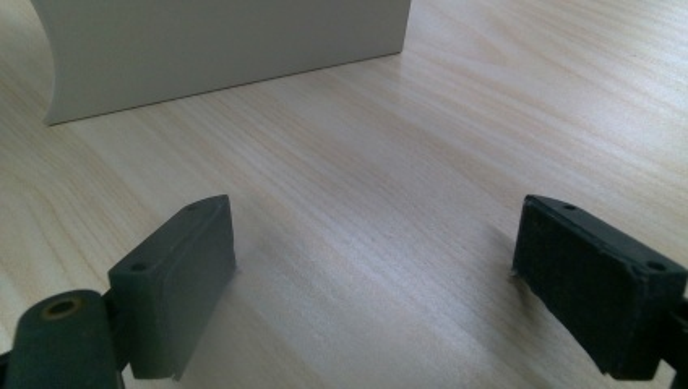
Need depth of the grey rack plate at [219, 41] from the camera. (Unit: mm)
about 135 millimeters
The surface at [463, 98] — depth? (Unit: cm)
about 14.3 centimeters
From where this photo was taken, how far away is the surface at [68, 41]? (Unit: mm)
about 118 millimeters
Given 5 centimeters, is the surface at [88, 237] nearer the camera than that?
no
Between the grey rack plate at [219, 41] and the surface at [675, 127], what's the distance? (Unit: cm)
about 18.0 centimeters
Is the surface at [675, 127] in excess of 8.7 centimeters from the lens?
yes
